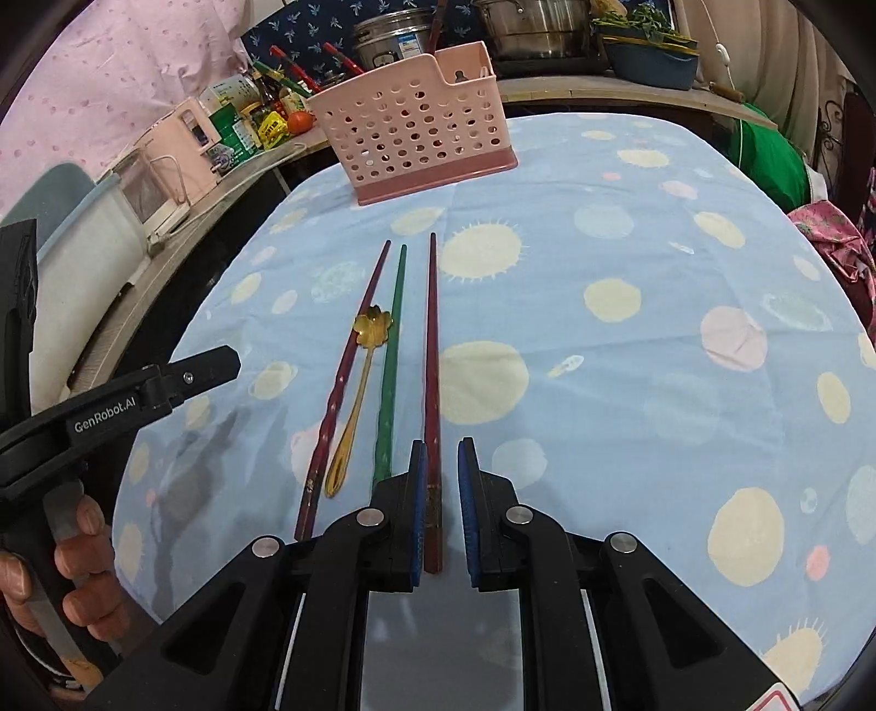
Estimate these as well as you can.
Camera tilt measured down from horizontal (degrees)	50
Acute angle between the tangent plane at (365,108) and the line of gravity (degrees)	1
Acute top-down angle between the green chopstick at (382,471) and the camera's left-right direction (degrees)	90
